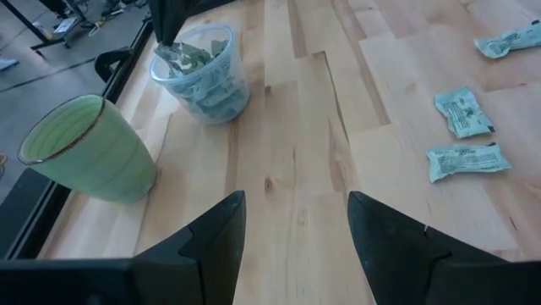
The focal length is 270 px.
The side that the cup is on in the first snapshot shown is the left.
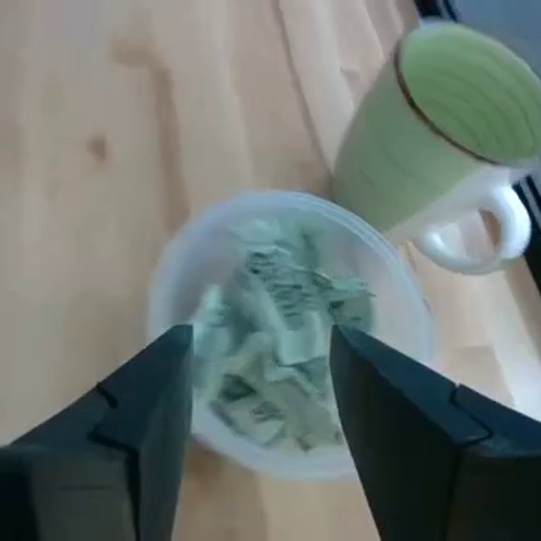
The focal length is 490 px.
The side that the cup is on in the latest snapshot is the right.
